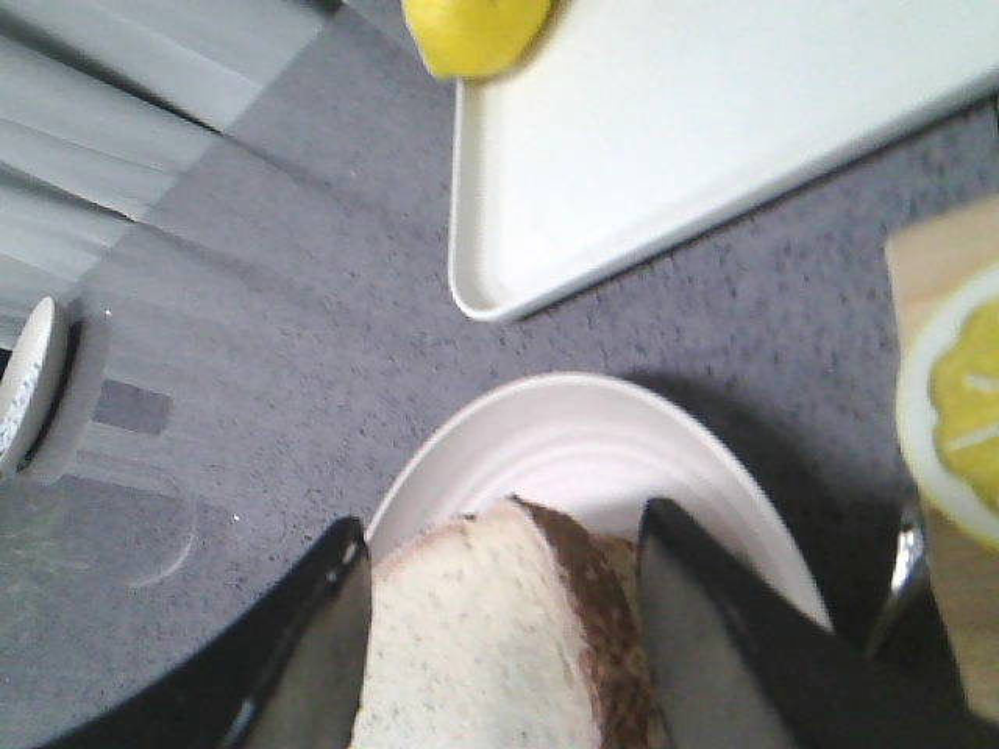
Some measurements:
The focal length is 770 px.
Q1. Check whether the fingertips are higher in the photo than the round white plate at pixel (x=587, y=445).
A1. No.

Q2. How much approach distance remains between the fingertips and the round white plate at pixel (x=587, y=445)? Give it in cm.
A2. That'd be 11.5 centimetres.

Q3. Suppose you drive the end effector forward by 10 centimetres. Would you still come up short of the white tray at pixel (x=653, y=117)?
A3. yes

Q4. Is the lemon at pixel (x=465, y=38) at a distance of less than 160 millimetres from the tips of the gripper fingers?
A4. no

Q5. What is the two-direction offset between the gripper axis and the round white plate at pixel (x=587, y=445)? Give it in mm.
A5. It's 25 millimetres right and 38 millimetres down in the gripper's frame.

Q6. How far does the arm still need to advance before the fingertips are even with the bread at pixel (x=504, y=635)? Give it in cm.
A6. Close to 4.3 centimetres.

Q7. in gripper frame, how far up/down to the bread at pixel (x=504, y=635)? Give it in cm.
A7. In the gripper's frame, the vertical correction needed to align with the bread at pixel (x=504, y=635) is 4.9 centimetres down.

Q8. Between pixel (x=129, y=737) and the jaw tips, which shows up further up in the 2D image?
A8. The jaw tips are further up in the 2D image.

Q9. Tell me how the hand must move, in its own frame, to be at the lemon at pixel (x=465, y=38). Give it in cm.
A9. In the end effector's own frame, reaching the lemon at pixel (x=465, y=38) takes a move of 1.7 centimetres left, 8.2 centimetres up and 25.6 centimetres forward.

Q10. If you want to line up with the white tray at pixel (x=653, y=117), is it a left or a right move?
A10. Right, that's it.

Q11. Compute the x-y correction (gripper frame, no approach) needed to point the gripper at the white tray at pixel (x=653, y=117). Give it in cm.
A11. The in-plane displacement from the gripper axis to the white tray at pixel (x=653, y=117) amounts to 5.3 centimetres right and 5.4 centimetres up.

